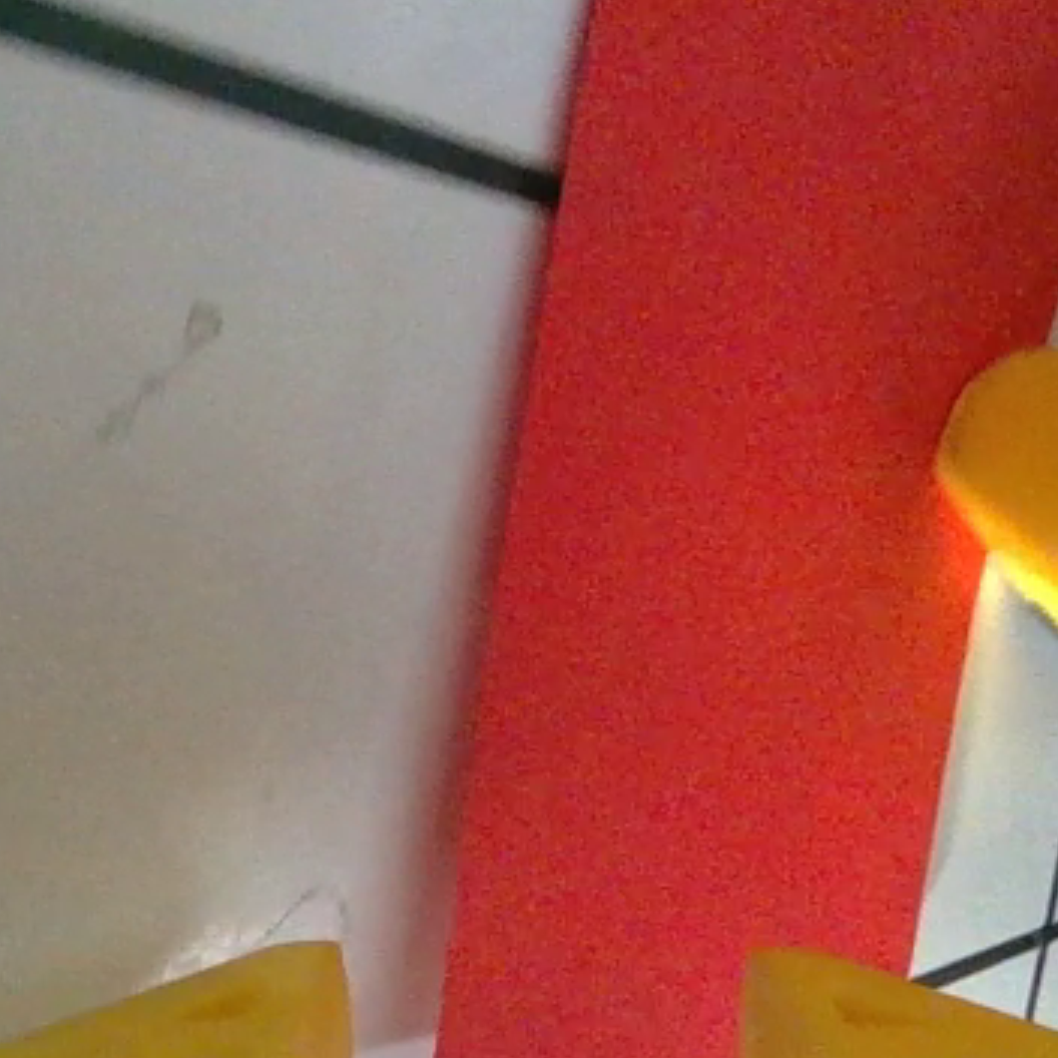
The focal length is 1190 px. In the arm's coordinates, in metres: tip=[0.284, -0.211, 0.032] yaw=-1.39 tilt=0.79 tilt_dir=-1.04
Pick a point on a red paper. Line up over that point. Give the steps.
Red paper: pixel (861, 52)
Spot straight below the gripper: (364, 896)
Offset right in the image ≈ 0.069 m
Offset up in the image ≈ 0.083 m
Image right, in the arm's axes = (cos(yaw), sin(yaw)) = (cos(-1.39), sin(-1.39)) = (0.180, -0.984)
Image up, in the arm's axes = (-sin(yaw), cos(yaw)) = (0.984, 0.180)
Move = offset right × image right + offset up × image up = 0.069 × (0.180, -0.984) + 0.083 × (0.984, 0.180) = (0.094, -0.053) m
New position = tip + move = (0.284, -0.211) + (0.094, -0.053) = (0.378, -0.264) m
Distance to move = √(0.094² + (-0.053)²) = 0.108 m
Lined up before moving (within 0.02 m)? 0.108 ≥ 0.02, so no
